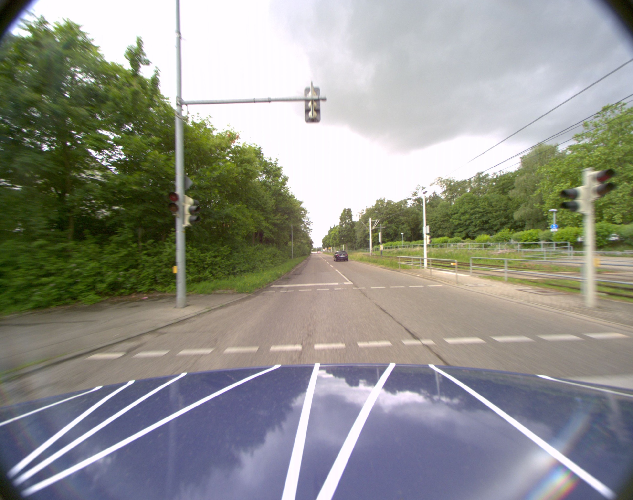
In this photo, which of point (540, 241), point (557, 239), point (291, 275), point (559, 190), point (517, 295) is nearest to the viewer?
point (517, 295)

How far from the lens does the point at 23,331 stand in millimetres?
4895

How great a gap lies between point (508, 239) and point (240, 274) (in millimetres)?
28687

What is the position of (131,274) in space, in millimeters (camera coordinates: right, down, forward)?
(-6511, 751, 7780)

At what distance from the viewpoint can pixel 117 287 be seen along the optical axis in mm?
7645

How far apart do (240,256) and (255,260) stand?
4.26 ft

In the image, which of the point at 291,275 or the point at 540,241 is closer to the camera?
the point at 291,275

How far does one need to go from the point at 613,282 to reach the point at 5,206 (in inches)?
843

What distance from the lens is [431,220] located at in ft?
234

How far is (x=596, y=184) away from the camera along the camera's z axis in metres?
4.73

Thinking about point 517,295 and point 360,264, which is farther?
point 360,264

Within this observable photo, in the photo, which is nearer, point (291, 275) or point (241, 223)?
point (241, 223)

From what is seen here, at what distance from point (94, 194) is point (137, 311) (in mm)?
3946

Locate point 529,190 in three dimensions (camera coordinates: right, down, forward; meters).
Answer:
(38.21, -11.24, 40.05)

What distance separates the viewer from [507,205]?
52762 millimetres

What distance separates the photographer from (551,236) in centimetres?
2051

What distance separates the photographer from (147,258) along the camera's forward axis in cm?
953

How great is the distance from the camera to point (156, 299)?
314 inches

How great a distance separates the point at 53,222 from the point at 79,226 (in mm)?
3911

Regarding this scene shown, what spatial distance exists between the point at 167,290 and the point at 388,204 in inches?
2927

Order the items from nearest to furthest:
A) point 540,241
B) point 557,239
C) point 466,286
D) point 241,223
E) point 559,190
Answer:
point 466,286 → point 241,223 → point 557,239 → point 540,241 → point 559,190

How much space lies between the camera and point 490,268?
16.8m

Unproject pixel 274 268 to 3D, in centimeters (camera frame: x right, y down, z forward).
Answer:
(-328, 123, 1702)
